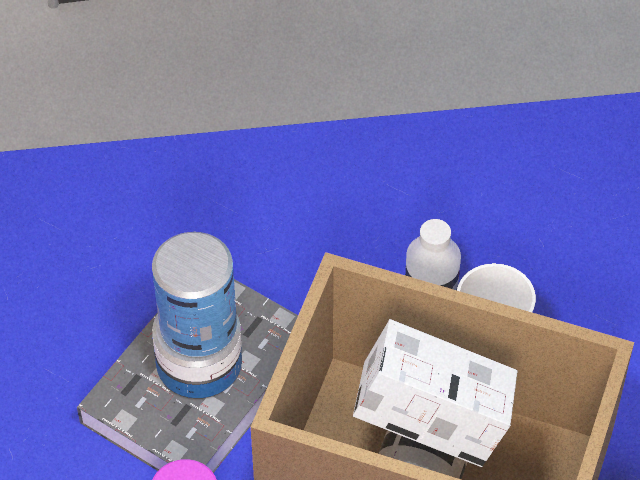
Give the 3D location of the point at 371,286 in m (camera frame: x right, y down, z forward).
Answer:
(0.049, 0.044, 1.857)

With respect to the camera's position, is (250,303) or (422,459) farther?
(250,303)

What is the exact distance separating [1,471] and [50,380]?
0.110 meters

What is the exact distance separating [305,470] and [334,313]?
0.194 meters

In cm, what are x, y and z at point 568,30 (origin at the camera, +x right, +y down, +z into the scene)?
(41.5, -35.0, 329.0)

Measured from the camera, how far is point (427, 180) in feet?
6.954

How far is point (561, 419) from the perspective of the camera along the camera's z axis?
1.931 metres

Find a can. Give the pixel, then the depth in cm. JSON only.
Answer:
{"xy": [195, 293], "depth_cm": 178.4}

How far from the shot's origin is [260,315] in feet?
6.507

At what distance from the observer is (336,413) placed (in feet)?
6.408

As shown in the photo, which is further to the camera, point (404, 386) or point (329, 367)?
point (329, 367)

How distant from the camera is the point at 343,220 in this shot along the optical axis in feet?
6.857

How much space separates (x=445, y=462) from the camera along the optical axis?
1.839 metres

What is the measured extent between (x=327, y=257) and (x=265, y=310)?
15.3 cm

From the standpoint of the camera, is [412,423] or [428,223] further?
[428,223]

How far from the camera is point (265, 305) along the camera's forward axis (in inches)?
78.35

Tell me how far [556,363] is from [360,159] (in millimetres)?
391

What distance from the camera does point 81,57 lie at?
325.9 centimetres
